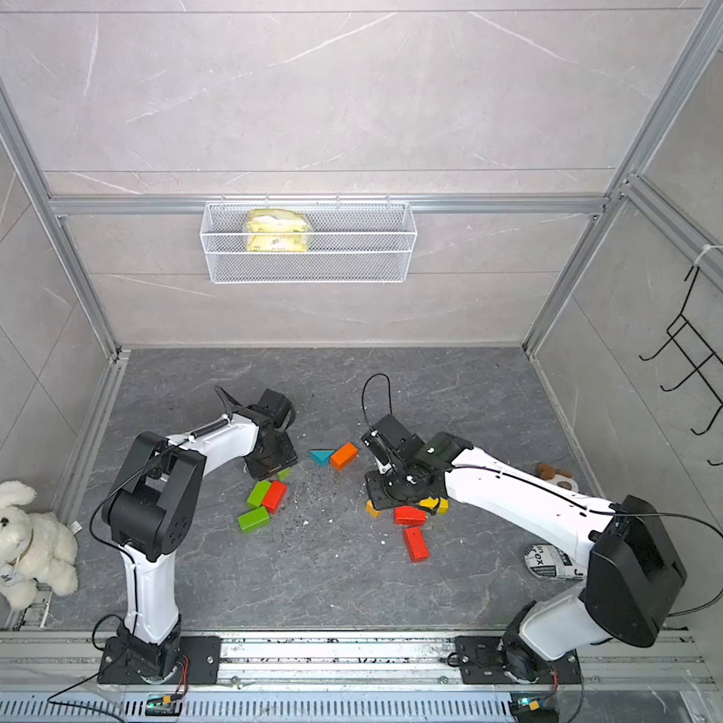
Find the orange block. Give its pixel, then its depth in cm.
(345, 455), 98.1 cm
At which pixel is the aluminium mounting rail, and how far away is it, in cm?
(0, 660), 76.4 cm
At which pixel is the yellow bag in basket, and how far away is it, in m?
(270, 231), 0.892 m
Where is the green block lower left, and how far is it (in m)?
(249, 522), 0.888 m
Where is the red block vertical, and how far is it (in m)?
(417, 547), 0.868 m
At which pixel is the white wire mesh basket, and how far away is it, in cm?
(344, 247), 90.1 cm
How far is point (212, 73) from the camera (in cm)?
76.4
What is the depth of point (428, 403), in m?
1.110
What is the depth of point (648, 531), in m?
0.445
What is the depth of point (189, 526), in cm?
55.6
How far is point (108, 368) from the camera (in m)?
1.253
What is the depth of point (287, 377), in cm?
116.9
